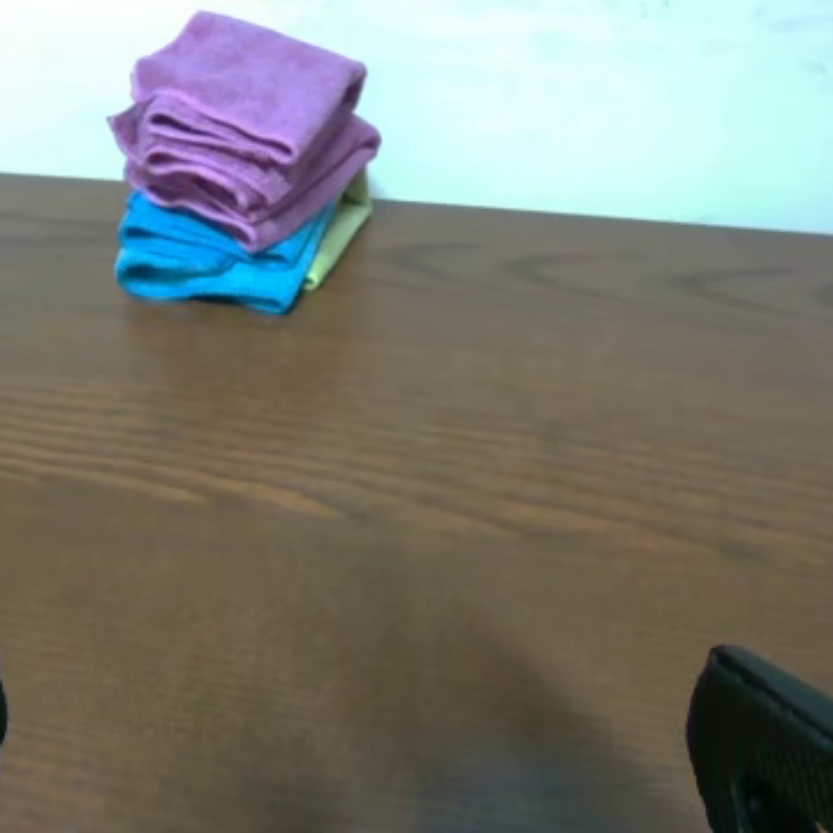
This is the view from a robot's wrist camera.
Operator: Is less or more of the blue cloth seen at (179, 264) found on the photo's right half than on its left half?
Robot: less
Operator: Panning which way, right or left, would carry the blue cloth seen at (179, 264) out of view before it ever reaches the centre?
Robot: right
